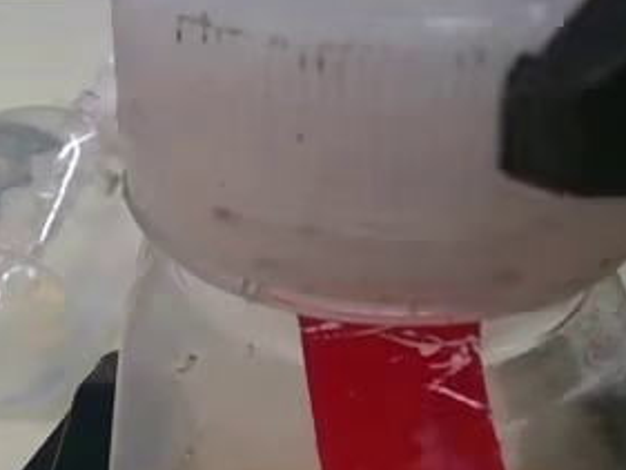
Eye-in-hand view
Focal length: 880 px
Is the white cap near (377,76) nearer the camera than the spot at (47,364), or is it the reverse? Closer: the white cap near (377,76)
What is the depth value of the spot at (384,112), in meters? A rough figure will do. Depth: 0.05 meters.
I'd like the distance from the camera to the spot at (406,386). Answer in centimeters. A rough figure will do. I'd say 6 centimeters.
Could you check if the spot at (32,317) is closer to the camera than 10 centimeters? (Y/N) N
